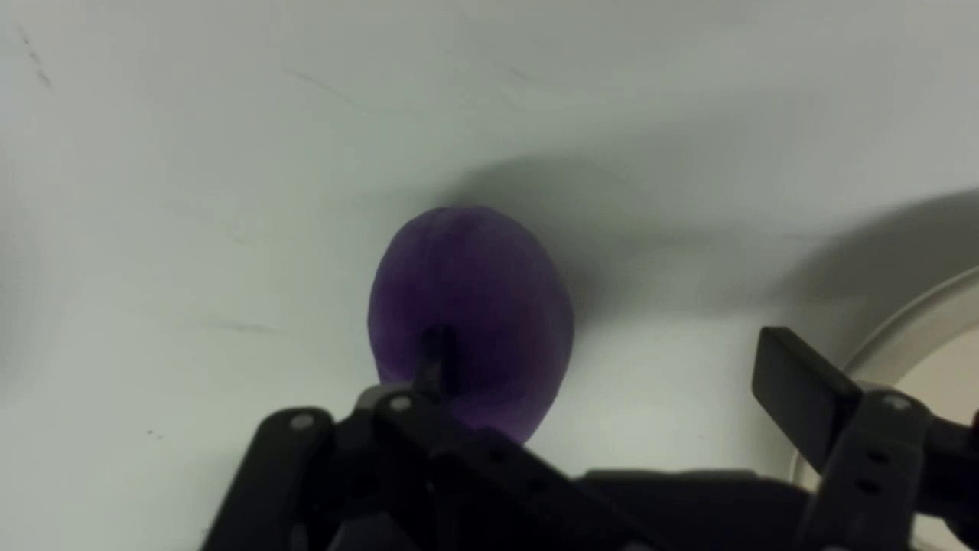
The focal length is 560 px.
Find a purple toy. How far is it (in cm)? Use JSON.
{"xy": [467, 278], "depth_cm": 15.8}
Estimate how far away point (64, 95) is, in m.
0.23
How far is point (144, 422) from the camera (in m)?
0.27
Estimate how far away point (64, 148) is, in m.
0.24
